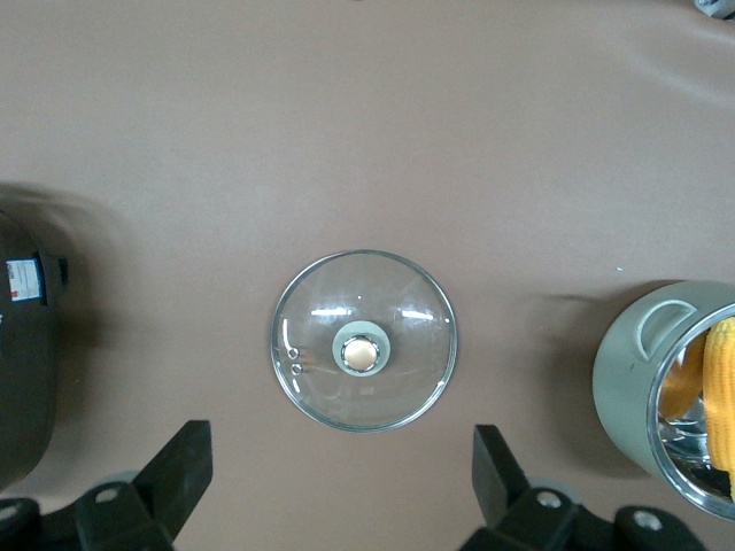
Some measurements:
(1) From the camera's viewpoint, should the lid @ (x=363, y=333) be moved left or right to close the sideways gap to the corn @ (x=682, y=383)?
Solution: right
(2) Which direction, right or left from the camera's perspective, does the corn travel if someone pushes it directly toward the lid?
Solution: left
